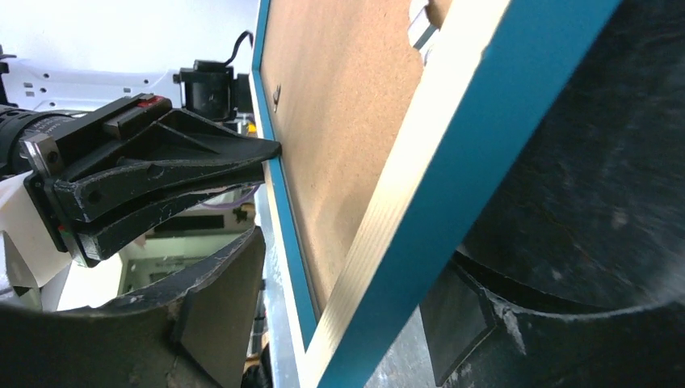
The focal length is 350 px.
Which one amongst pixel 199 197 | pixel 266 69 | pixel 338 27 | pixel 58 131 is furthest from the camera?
pixel 266 69

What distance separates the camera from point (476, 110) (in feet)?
0.215

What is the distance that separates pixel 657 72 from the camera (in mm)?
75

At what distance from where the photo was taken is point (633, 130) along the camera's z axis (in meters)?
0.080

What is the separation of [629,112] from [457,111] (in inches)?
1.90

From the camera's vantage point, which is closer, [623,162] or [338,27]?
[623,162]

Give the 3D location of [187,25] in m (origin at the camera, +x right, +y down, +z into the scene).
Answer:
(-0.333, -0.367, 0.750)

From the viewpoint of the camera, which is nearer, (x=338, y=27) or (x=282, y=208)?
(x=338, y=27)

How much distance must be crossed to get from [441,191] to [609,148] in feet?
0.153

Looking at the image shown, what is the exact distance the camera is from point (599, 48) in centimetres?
8.6

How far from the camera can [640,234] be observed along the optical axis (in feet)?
0.261

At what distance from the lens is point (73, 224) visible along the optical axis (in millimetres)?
180

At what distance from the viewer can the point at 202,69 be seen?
0.495 m

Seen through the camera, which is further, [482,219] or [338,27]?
[338,27]

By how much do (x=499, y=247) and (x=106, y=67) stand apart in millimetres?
906

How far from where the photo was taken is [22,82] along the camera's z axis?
0.421 m

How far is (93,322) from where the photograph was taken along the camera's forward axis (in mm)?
46

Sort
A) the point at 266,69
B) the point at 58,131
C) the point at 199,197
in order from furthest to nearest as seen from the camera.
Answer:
the point at 266,69 → the point at 199,197 → the point at 58,131

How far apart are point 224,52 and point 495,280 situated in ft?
2.812

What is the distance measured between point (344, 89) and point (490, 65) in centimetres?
9.0

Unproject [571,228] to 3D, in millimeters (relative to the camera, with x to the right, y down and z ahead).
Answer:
(63, 9, 95)

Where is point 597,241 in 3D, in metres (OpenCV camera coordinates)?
(0.066, 0.012, 0.089)

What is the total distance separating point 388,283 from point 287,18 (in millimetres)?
233
